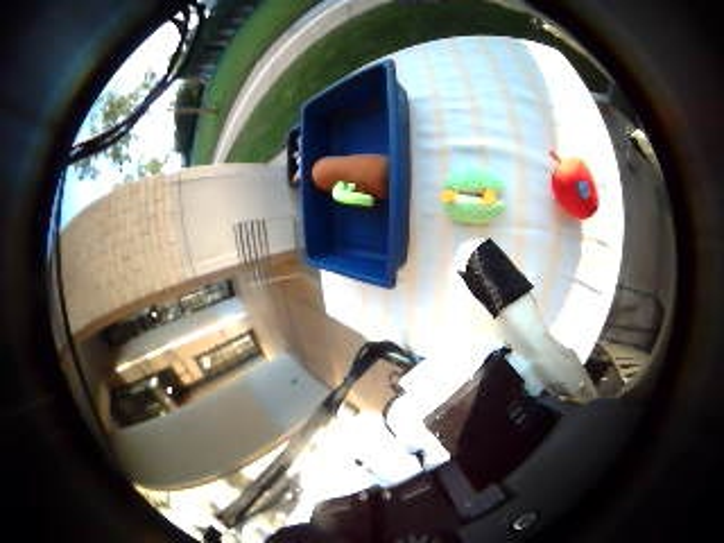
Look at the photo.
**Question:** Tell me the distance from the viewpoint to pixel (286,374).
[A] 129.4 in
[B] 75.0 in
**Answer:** [A]

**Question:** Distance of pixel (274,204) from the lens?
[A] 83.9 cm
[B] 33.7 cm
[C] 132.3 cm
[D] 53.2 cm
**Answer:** [C]

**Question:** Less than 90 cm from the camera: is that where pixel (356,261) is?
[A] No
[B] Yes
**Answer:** [B]

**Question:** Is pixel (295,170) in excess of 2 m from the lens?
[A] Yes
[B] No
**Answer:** [B]

